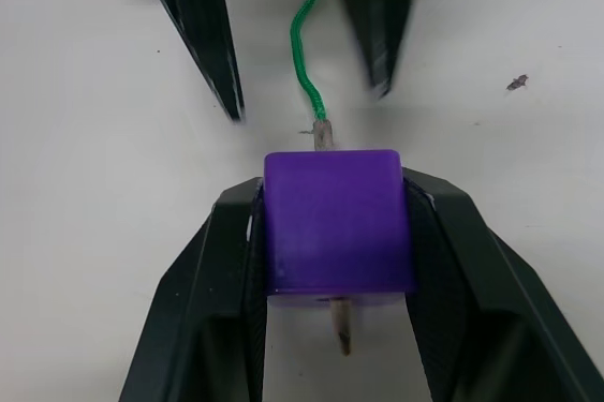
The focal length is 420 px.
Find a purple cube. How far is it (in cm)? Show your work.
Location: (339, 220)
Endpoints: (335, 151), (342, 296)
Size in the image = √((342 - 335)² + (296 - 151)²) = 145 px
Actual size ≈ 2.8 cm
Depth = focal length · actual size / size in the image = 420 · 2.8 / 145 = 8.1 cm
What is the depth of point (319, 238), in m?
0.078
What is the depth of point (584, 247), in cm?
10.3
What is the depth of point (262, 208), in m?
0.082
